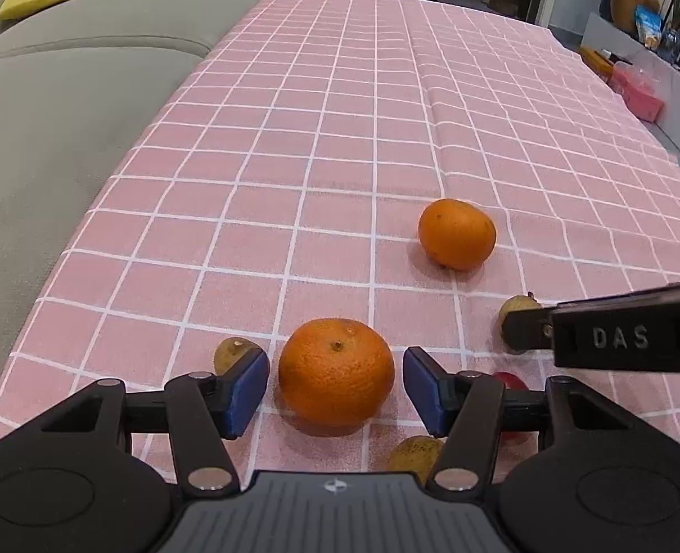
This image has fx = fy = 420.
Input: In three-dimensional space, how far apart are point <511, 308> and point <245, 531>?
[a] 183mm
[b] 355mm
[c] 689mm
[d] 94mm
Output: a
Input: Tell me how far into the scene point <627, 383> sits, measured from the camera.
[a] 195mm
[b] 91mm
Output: a
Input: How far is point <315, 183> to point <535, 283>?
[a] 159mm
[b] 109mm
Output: a
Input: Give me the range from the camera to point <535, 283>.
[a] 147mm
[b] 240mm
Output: b
